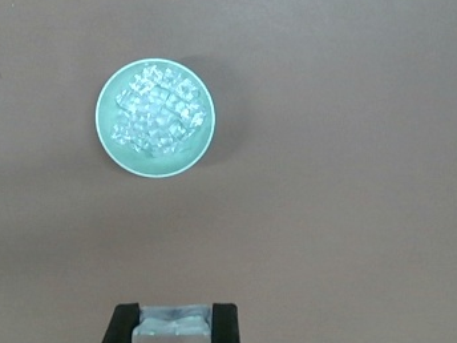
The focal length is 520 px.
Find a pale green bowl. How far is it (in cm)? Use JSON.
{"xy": [136, 162], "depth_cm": 59.5}
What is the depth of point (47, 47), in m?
0.613
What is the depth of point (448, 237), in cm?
64.5
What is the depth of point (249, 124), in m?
0.624
